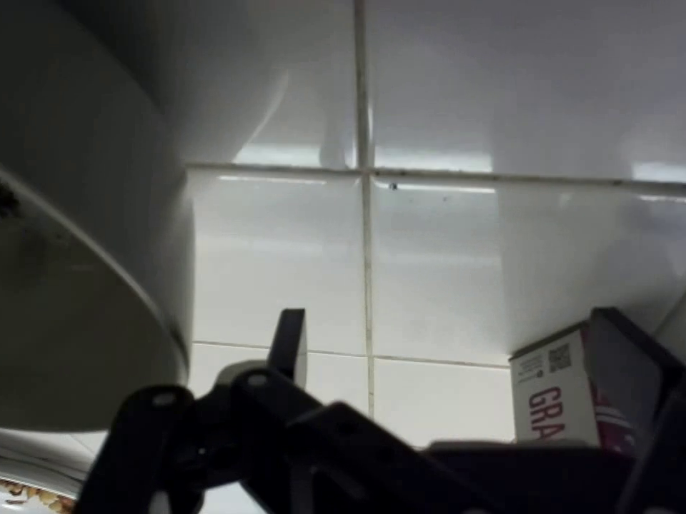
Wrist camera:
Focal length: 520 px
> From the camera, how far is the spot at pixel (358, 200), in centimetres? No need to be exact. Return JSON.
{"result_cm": 16}
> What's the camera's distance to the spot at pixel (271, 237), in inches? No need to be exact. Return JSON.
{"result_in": 7}
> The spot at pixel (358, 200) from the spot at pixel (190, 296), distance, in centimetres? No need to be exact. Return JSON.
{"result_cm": 6}
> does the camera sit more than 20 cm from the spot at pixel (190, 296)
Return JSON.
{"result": false}
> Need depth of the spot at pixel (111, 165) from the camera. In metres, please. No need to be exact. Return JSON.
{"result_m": 0.10}
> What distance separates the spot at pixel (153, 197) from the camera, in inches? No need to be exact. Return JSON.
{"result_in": 5}
